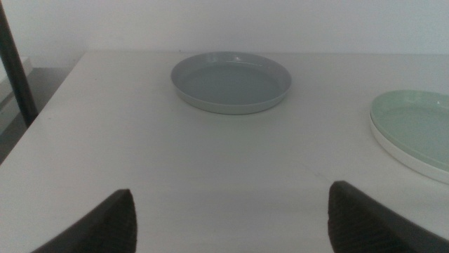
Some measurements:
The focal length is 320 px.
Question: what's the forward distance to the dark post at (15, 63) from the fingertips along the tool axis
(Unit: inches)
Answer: About 11.3 in, forward only.

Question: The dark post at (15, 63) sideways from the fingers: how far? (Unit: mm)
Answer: 256 mm left, roughly.

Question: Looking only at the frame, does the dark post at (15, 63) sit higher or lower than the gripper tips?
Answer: In the frame, the dark post at (15, 63) appears higher than the gripper tips.

